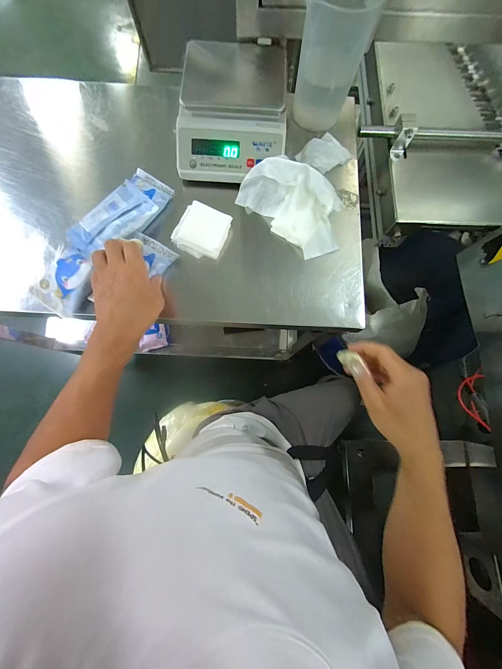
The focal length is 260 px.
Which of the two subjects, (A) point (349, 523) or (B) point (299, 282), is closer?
(B) point (299, 282)

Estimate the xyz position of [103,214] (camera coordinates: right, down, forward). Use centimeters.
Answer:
(-24.3, -19.9, 43.0)

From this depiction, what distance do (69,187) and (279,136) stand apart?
1401 mm

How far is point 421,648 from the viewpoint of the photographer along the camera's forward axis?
277mm

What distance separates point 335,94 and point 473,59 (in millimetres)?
432

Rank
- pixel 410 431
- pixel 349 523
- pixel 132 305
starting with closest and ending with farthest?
pixel 410 431, pixel 132 305, pixel 349 523

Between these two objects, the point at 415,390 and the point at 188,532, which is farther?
the point at 415,390

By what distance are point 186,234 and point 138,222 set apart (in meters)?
0.082

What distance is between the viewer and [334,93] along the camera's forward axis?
45.7cm

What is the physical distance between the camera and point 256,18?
429 millimetres

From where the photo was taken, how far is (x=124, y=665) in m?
0.123

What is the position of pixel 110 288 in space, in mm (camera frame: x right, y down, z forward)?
(-191, -62, 353)

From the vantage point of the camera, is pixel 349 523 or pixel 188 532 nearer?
pixel 188 532

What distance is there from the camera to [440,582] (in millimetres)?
314

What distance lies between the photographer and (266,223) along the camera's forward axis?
1.548ft

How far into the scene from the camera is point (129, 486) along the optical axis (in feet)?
0.674

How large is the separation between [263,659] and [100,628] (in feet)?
0.287

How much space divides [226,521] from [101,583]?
9.2 centimetres

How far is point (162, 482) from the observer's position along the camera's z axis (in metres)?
0.223

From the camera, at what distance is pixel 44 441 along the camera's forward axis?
314mm

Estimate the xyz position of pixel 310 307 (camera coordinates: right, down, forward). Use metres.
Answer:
(0.101, -0.045, 0.439)

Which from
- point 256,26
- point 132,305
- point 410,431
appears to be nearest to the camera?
point 410,431

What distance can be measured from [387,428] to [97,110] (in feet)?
5.686
